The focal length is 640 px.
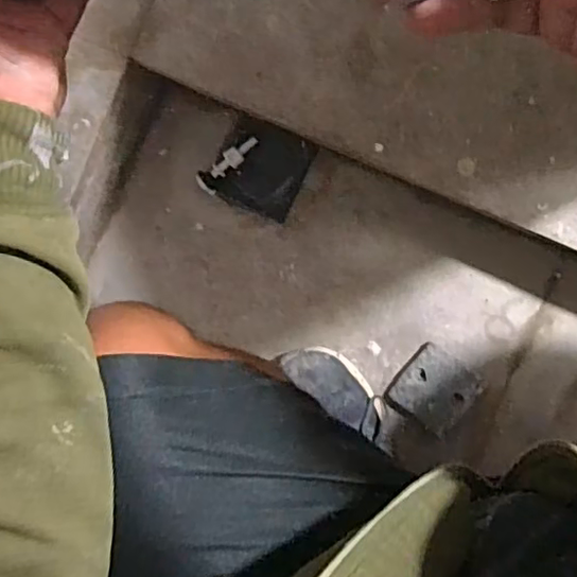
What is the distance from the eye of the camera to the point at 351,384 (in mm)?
708

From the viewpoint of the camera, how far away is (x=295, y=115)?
638 mm

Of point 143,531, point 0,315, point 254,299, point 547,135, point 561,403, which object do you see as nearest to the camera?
point 0,315

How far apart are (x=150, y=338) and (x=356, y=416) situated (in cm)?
36.4

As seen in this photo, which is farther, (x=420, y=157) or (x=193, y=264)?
(x=193, y=264)

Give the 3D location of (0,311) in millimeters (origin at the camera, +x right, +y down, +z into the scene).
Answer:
(-124, 8, 293)

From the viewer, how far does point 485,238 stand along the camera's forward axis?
692 mm

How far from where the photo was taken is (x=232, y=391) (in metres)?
0.393

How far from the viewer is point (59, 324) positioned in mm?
310

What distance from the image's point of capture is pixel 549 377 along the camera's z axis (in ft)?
2.235

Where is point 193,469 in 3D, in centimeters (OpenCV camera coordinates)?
(-5.1, 9.7, 37.4)

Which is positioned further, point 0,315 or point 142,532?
point 142,532

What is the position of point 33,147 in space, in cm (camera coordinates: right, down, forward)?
(-12.0, -6.9, 30.9)

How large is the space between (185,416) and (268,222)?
0.398 meters

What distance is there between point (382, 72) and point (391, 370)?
1.069 feet

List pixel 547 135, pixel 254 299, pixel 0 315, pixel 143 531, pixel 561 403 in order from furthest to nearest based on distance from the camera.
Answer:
pixel 254 299 > pixel 561 403 > pixel 547 135 > pixel 143 531 > pixel 0 315

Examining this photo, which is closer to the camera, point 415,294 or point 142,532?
point 142,532

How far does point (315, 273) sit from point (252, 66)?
240mm

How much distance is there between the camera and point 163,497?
0.365 m

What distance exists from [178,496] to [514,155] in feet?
1.386

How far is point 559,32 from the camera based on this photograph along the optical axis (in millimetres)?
245

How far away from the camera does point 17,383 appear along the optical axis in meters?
0.298

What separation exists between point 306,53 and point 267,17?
0.179ft
